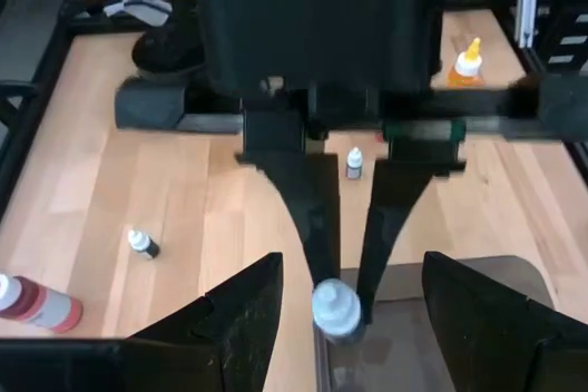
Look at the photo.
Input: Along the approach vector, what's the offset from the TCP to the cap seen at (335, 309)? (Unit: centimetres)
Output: About 0.8 cm, forward only.
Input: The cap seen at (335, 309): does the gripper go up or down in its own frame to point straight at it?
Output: You'd move down.
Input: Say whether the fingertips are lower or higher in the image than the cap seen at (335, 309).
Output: In the image, the fingertips appear higher than the cap seen at (335, 309).
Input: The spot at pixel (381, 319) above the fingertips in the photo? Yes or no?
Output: No.
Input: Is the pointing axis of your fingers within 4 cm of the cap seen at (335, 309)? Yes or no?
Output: Yes
